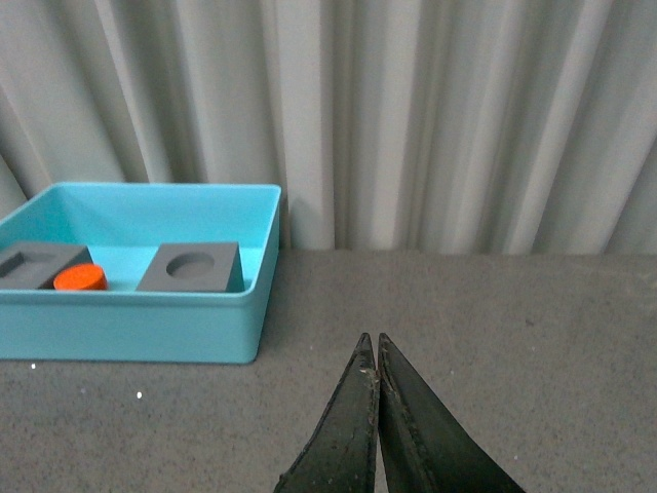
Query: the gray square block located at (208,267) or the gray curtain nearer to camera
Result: the gray square block
